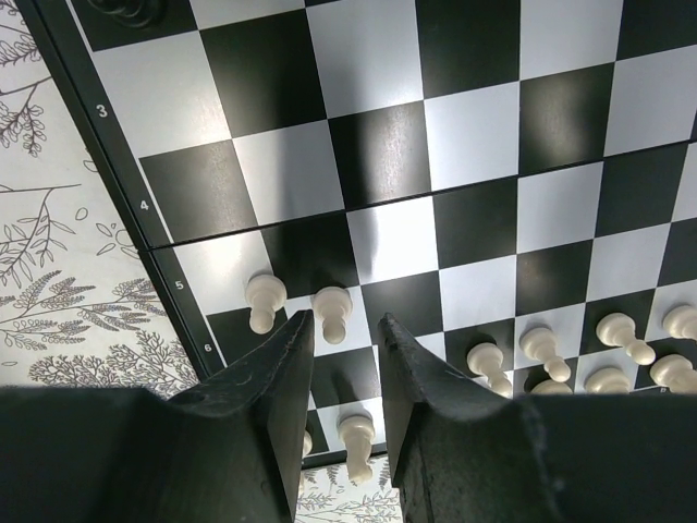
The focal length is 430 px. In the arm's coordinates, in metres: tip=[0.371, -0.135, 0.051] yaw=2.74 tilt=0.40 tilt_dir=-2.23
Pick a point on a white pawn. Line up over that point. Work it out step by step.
White pawn: pixel (332, 314)
Spot straight below the gripper: (341, 299)
Offset right in the image: about -0.003 m
Offset up in the image: about -0.005 m
Image right, in the arm's axes = (cos(yaw), sin(yaw)) = (cos(2.74), sin(2.74)) = (-0.920, 0.391)
Image up, in the arm's axes = (-sin(yaw), cos(yaw)) = (-0.391, -0.920)
Move = offset right * image right + offset up * image up = -0.003 * (-0.920, 0.391) + (-0.005) * (-0.391, -0.920) = (0.005, 0.003) m
Target = tip + move = (0.371, -0.135) + (0.005, 0.003) = (0.376, -0.132) m
Length of the move = sqrt(0.005^2 + 0.003^2) = 0.006 m
Already lined up (within 0.02 m)? 0.006 < 0.02, so yes
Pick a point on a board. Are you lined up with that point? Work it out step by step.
Board: pixel (381, 163)
Spot straight below the gripper: (341, 299)
Offset right in the image: about 0.015 m
Offset up in the image: about 0.050 m
Image right, in the arm's axes = (cos(yaw), sin(yaw)) = (cos(2.74), sin(2.74)) = (-0.920, 0.391)
Image up, in the arm's axes = (-sin(yaw), cos(yaw)) = (-0.391, -0.920)
Move = offset right * image right + offset up * image up = 0.015 * (-0.920, 0.391) + 0.050 * (-0.391, -0.920) = (-0.033, -0.040) m
Target = tip + move = (0.371, -0.135) + (-0.033, -0.040) = (0.338, -0.175) m
Length of the move = sqrt((-0.033)^2 + (-0.040)^2) = 0.052 m
Lined up (within 0.02 m)? 0.052 >= 0.02, so no
